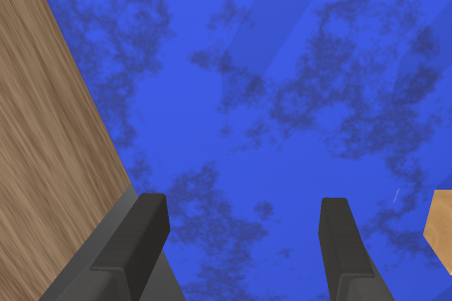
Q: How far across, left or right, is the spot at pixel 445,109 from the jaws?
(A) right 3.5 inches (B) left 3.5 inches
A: (A) right 3.5 inches
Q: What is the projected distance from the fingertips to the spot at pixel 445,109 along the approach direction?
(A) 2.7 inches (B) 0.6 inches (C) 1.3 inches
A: (C) 1.3 inches
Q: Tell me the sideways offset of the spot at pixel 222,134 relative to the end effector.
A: left 0.5 inches
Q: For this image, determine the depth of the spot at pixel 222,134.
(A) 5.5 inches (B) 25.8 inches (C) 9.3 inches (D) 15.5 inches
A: (A) 5.5 inches
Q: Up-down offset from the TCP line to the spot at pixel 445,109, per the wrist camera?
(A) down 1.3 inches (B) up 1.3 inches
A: (B) up 1.3 inches
